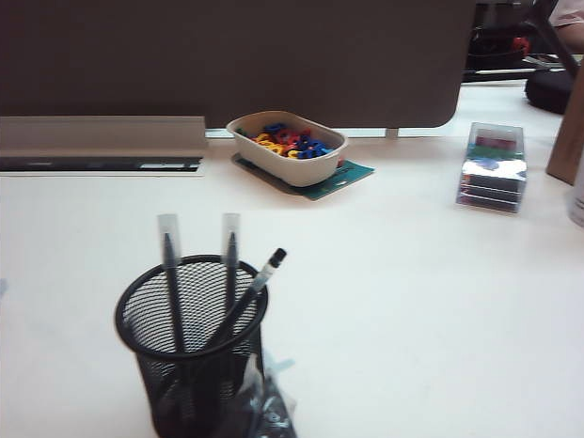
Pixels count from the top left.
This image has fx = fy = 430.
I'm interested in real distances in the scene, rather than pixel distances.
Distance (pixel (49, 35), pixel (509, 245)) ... 71 centimeters
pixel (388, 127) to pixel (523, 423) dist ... 53 centimeters
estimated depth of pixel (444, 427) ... 29 centimeters
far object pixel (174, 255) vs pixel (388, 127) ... pixel (388, 127)
